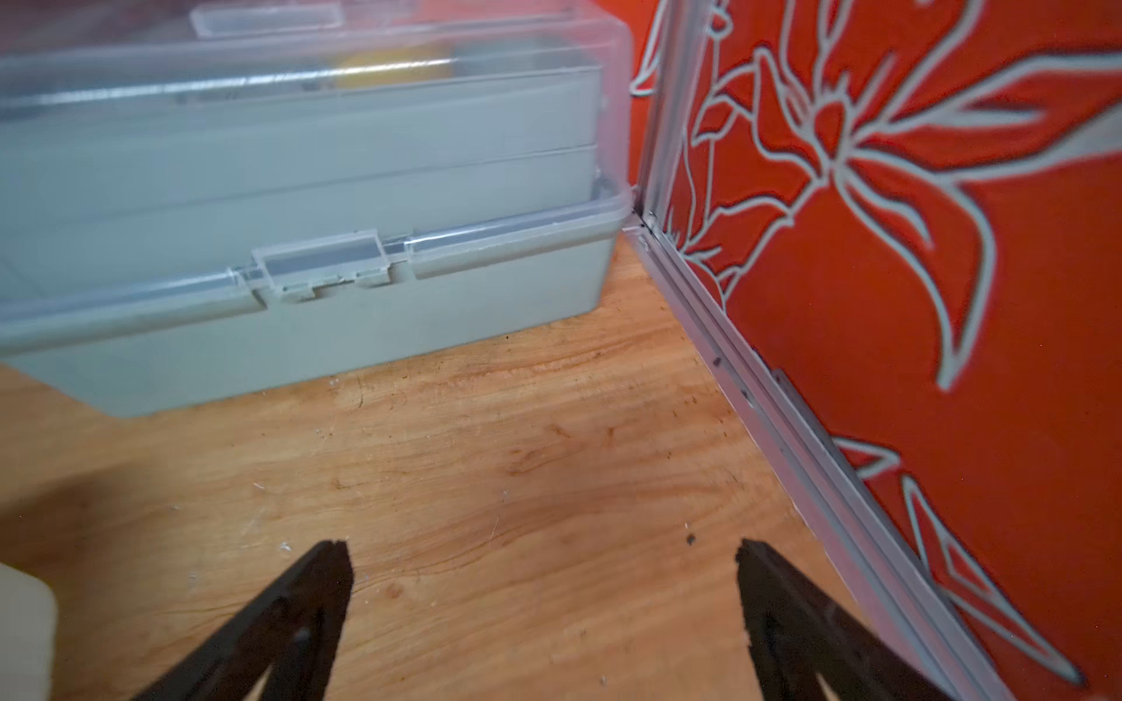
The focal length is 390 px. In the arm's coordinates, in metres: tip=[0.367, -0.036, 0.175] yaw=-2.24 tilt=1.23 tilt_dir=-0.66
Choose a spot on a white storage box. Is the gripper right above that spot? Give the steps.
White storage box: at (301, 191)
Going straight down, the gripper lands at: (555, 667)
Error right in the picture ≈ -0.166 m
Error up in the picture ≈ 0.214 m
Picture right, in the arm's axes = (cos(yaw), sin(yaw)) = (cos(-2.24), sin(-2.24)) = (-0.620, -0.784)
Picture up, in the arm's axes = (-sin(yaw), cos(yaw)) = (0.784, -0.620)
Move = error right × picture right + error up × picture up = -0.166 × (-0.620, -0.784) + 0.214 × (0.784, -0.620) = (0.271, -0.003) m
Goal = tip + move = (0.367, -0.036) + (0.271, -0.003) = (0.638, -0.039) m
Distance to move = √(0.271² + (-0.003)²) = 0.271 m
Lined up (within 0.02 m)? 0.271 ≥ 0.02, so no
